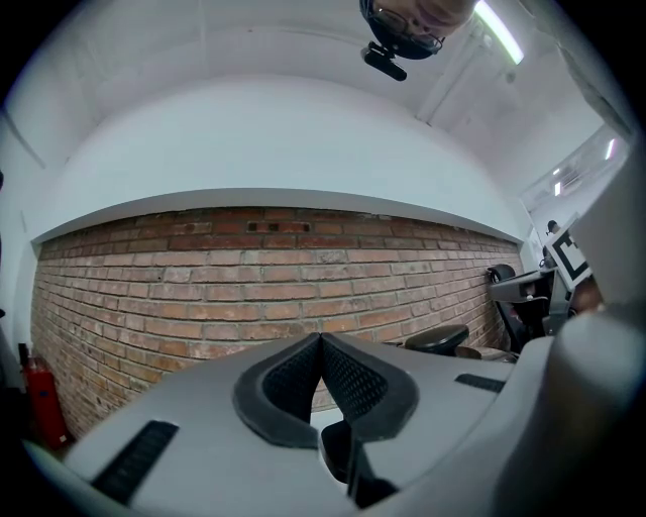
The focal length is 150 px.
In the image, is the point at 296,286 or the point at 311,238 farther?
the point at 311,238

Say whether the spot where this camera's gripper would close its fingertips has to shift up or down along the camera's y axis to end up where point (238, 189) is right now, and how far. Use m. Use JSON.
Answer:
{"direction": "up", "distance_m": 0.254}

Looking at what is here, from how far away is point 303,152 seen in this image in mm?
498

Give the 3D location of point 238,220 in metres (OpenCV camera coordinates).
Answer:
(-0.296, -0.132, 0.508)

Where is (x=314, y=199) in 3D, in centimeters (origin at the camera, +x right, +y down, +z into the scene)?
(-2.0, -19.3, 49.1)

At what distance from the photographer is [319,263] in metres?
0.52

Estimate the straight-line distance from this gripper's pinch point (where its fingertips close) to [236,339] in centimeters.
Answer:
41.2

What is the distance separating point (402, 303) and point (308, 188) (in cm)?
52.9

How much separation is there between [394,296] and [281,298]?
40.6 cm

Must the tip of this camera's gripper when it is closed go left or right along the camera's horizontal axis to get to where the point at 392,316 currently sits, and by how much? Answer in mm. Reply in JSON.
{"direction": "right", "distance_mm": 251}

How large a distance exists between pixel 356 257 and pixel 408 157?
65.6 centimetres

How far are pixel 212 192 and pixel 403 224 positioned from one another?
778 mm

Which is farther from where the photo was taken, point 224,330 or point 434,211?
point 434,211

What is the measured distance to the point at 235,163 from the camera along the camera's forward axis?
42.1cm

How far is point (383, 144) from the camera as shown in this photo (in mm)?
651

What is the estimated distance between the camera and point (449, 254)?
0.69m

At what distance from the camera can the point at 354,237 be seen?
0.58 m

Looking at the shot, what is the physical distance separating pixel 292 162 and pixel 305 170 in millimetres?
58

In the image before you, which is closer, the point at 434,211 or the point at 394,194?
the point at 394,194

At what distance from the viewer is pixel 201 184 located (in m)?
0.37

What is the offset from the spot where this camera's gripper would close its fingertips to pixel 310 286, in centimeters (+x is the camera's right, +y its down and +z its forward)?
(-4.0, 4.0, 37.1)

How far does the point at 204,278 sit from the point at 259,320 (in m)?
0.23

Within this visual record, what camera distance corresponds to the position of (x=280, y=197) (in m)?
0.46

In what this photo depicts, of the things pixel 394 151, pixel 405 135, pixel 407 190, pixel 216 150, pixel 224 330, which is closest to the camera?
pixel 224 330

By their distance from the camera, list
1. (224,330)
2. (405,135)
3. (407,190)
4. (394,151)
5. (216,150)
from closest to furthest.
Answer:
1. (224,330)
2. (216,150)
3. (407,190)
4. (394,151)
5. (405,135)

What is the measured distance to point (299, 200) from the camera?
0.49 meters

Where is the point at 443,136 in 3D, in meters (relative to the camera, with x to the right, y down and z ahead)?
(1.252, -1.225, 1.053)
